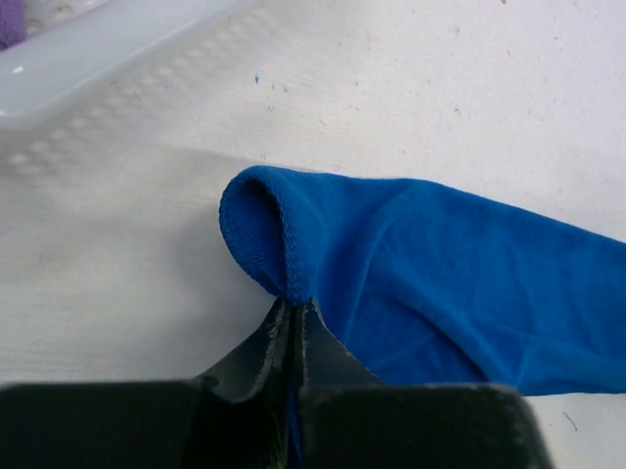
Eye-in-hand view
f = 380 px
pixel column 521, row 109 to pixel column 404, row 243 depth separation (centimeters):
7.3
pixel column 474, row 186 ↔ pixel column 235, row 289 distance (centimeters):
20.0
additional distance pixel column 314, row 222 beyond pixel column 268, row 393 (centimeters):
12.4
